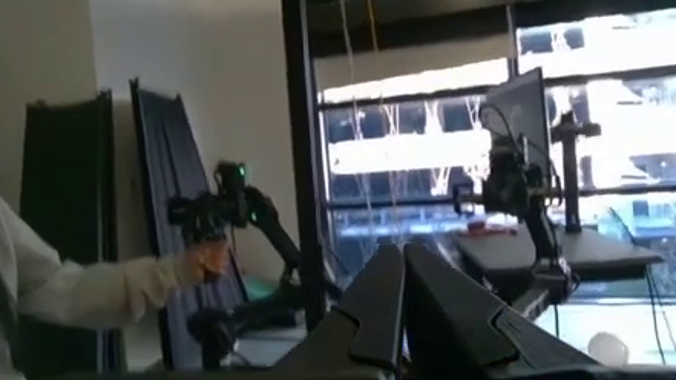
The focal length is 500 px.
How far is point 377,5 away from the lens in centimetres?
369.3

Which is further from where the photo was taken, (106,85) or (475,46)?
(475,46)

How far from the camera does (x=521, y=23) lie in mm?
3608

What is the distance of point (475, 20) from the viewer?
3.646m

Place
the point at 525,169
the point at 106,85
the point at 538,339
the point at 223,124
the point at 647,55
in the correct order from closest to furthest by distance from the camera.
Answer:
1. the point at 538,339
2. the point at 525,169
3. the point at 106,85
4. the point at 647,55
5. the point at 223,124

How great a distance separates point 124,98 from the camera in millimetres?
3175

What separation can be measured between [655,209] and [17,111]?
4.283 metres

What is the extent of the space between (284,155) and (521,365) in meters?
3.960

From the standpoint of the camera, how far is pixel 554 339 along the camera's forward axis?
0.065 meters

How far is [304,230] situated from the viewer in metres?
0.956

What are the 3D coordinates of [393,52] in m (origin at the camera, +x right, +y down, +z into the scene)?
(0.438, -1.076, 3.856)

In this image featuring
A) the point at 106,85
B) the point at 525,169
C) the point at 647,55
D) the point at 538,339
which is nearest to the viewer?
the point at 538,339

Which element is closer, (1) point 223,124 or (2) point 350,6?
(2) point 350,6

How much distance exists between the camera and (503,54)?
3629 mm

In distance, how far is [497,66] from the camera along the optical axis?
144.23 inches

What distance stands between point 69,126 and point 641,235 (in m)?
3.829

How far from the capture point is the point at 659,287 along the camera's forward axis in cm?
343.8

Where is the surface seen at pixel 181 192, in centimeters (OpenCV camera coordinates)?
(-101.7, 1.2, 331.2)

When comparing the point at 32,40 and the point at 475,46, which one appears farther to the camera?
the point at 475,46

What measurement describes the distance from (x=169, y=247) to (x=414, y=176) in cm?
192.3

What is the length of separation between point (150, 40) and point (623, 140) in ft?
11.198

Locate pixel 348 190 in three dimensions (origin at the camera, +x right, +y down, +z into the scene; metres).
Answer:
(0.098, 0.003, 4.190)

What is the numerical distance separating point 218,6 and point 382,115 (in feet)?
5.176
